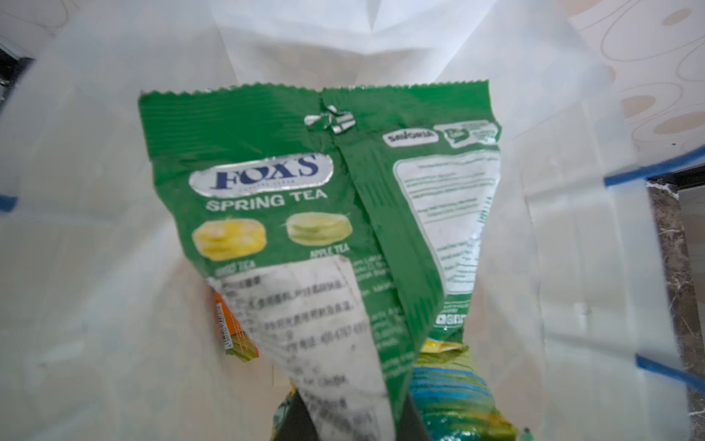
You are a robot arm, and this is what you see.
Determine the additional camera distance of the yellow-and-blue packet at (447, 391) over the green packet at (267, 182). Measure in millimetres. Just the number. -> 22
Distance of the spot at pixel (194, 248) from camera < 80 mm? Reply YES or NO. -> YES.
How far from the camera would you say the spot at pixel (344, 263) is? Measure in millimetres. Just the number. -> 67
